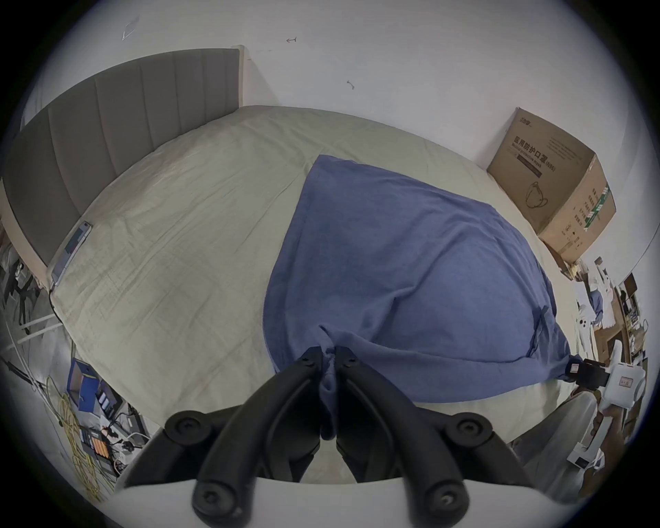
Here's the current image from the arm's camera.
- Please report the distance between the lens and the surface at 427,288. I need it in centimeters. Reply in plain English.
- The surface at 427,288 sits 23.1 cm from the camera.
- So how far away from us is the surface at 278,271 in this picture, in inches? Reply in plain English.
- The surface at 278,271 appears at a camera distance of 8.3 in.
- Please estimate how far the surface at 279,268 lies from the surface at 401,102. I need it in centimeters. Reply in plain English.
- Between the surface at 279,268 and the surface at 401,102, the distance is 107.2 cm.
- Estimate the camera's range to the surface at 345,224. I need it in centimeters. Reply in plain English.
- Seen from the camera, the surface at 345,224 lies at a depth of 27.3 cm.
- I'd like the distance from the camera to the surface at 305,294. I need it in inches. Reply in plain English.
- In camera coordinates, the surface at 305,294 has a depth of 7.8 in.
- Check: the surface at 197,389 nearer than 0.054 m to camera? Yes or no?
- no
